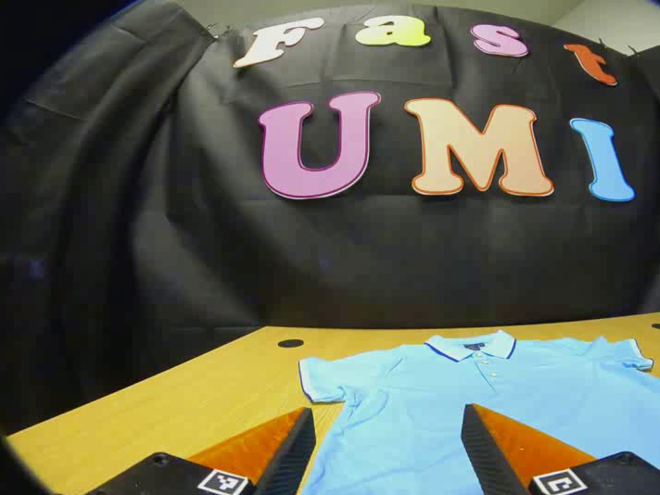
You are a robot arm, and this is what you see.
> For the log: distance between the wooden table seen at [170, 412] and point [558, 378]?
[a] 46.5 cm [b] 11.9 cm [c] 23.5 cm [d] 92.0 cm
[a] 46.5 cm
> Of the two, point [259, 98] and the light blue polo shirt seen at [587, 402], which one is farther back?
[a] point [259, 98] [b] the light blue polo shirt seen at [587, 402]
[a] point [259, 98]
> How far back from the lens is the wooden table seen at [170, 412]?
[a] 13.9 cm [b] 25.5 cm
[b] 25.5 cm
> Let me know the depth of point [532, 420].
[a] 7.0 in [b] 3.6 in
[a] 7.0 in
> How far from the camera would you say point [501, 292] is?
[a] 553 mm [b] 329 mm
[a] 553 mm
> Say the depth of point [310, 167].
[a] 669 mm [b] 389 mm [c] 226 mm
[a] 669 mm
